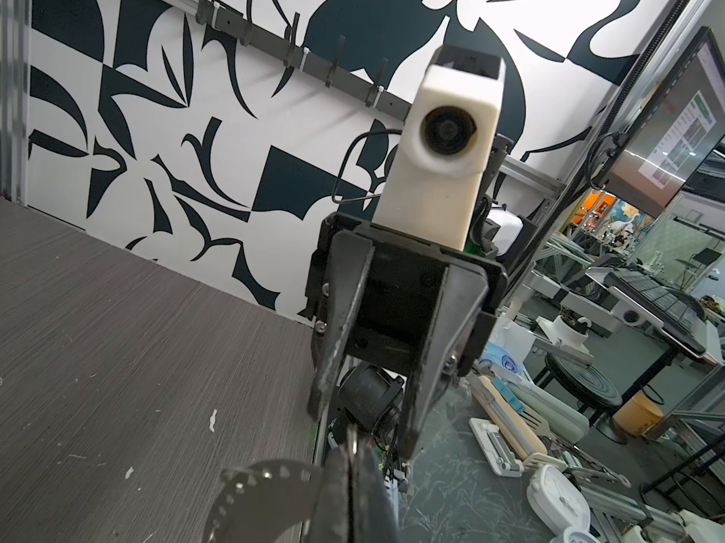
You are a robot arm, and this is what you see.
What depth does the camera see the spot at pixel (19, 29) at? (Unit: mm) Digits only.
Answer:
592
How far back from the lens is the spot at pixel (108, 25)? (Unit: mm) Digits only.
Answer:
598
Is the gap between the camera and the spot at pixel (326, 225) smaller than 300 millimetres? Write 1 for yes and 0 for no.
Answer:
1
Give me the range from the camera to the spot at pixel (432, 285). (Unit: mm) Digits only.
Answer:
173
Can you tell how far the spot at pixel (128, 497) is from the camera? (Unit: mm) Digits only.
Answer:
365
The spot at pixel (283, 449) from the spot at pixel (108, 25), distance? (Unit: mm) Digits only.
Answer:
735
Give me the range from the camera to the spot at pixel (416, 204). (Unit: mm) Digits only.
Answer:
176
